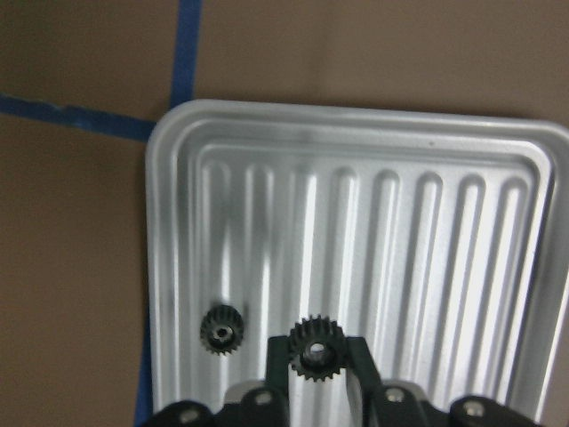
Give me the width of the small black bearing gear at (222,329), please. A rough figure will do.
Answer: About 2 cm.
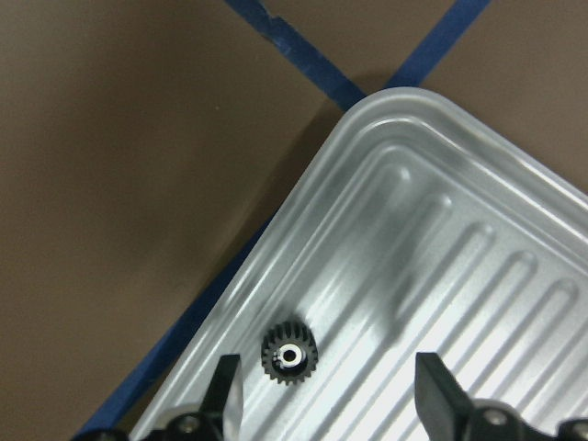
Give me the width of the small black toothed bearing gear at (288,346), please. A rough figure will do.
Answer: About 2 cm.
